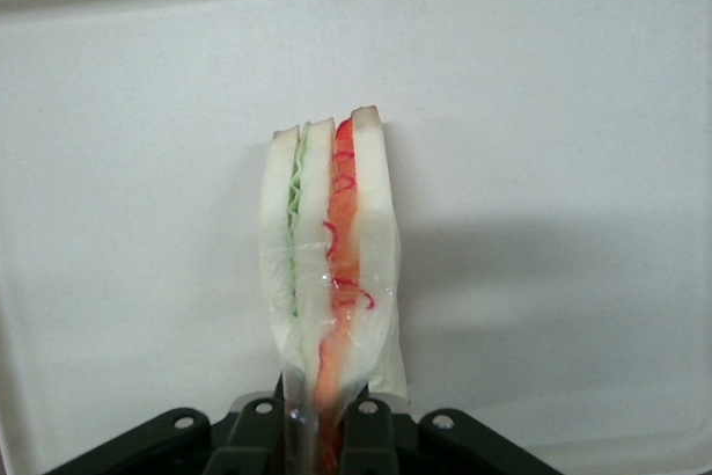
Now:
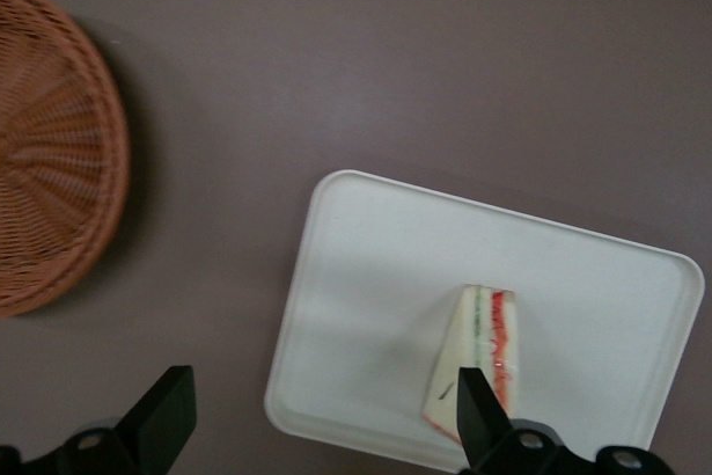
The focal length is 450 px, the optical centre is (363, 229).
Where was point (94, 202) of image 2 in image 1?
out of view
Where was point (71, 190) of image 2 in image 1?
out of view
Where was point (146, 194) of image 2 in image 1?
out of view
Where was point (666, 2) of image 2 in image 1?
out of view
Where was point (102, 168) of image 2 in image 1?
out of view
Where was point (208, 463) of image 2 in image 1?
out of view
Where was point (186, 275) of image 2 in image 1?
out of view
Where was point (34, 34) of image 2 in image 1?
out of view
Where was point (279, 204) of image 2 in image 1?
out of view
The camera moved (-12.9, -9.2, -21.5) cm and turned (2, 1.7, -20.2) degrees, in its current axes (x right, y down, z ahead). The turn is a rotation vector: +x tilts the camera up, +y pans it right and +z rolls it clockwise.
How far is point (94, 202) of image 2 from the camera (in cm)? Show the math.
Same point in image 1: out of view, so can't triangulate
Depth: about 41.1 cm
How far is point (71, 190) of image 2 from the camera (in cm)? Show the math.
Same point in image 1: out of view, so can't triangulate
Depth: about 41.0 cm
